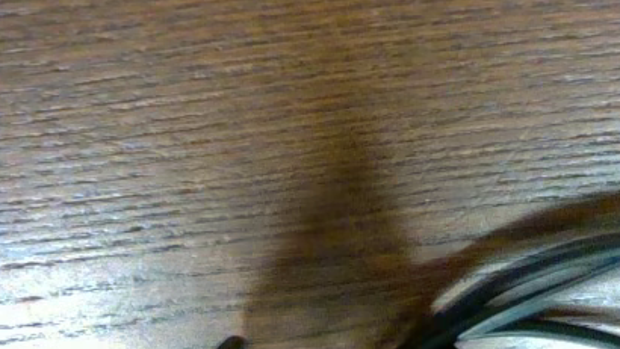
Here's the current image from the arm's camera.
Give me the range from the camera to the spot at (380, 176).
A) 55 mm B) 83 mm
=> B)
Give me the range from the camera to the spot at (369, 254).
A) 42 mm B) 191 mm C) 89 mm D) 19 mm
=> C)
Give me the range from the camera to the spot at (17, 334).
A) 220 mm B) 102 mm
=> B)
Give me the range from the camera to the spot at (425, 281).
A) 91 mm B) 190 mm
=> A)
Give me the range from the camera to the spot at (337, 281).
A) 92 mm B) 62 mm
=> A)
